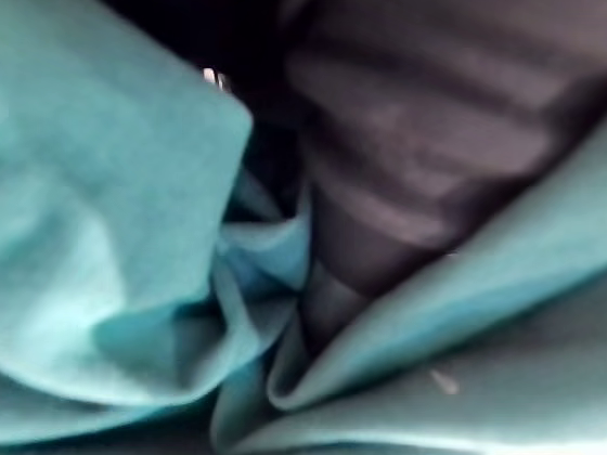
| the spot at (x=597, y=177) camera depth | 4.2 centimeters |
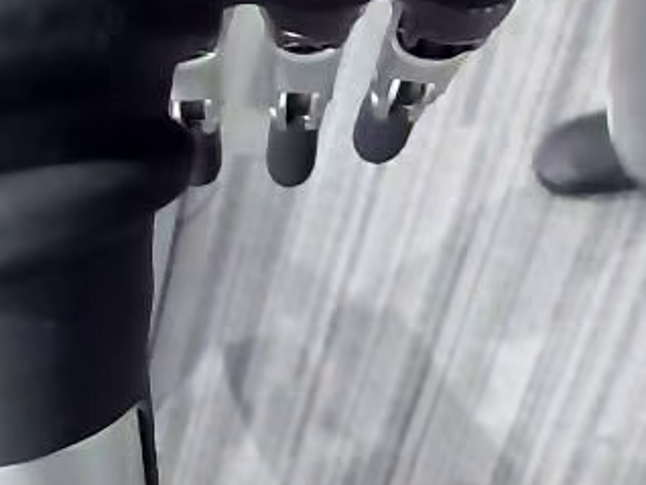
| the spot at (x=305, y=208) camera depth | 67.1 centimeters |
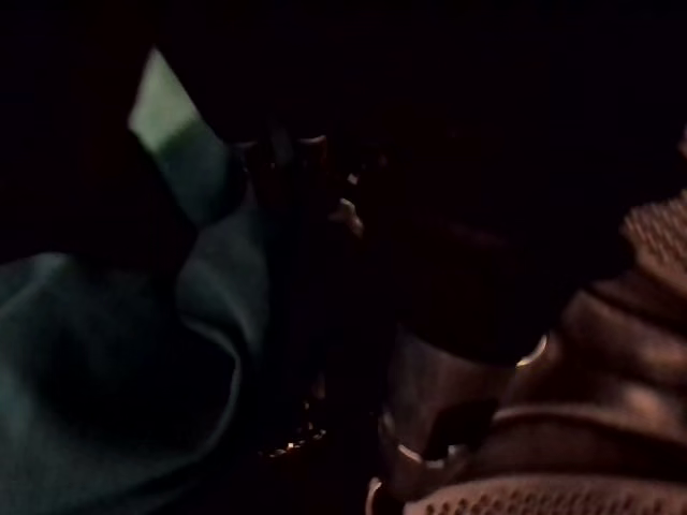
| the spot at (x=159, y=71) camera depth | 6.8 centimeters |
